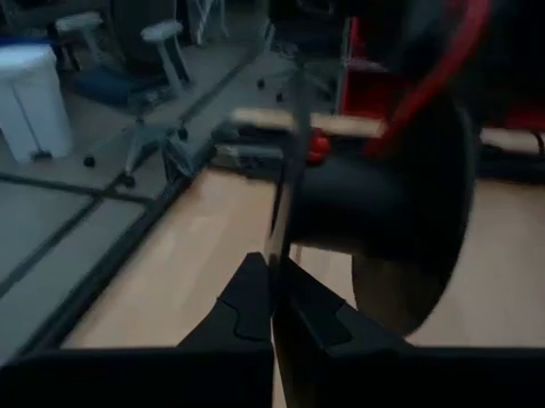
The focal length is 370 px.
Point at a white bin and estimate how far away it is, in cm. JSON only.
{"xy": [13, 69], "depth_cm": 192.5}
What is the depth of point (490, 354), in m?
0.04
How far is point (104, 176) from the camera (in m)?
2.08
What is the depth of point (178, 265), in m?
0.41
